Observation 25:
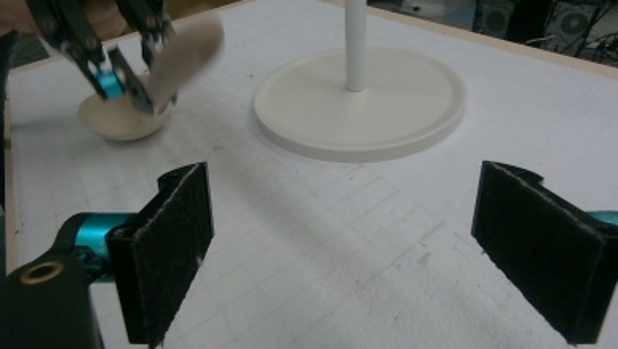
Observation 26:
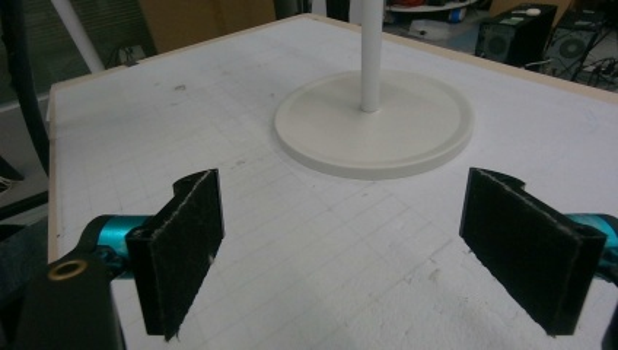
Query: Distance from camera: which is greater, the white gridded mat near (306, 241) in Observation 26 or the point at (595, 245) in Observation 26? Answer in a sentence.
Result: That would be the white gridded mat near (306, 241) in Observation 26.
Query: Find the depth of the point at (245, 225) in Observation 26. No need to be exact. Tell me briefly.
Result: About 0.25 m.
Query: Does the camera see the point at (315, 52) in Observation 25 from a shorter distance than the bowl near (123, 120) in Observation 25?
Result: Nope.
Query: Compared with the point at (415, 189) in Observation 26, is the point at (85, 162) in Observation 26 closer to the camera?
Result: Nope.
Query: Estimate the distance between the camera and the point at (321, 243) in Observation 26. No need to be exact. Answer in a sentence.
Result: The point at (321, 243) in Observation 26 sits about 0.23 m away.
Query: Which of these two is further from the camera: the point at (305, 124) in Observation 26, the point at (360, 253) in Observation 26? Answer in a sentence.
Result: The point at (305, 124) in Observation 26 is more distant.
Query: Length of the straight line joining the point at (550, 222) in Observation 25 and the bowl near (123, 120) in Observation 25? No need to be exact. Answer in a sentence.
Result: It comes to 0.36 m.
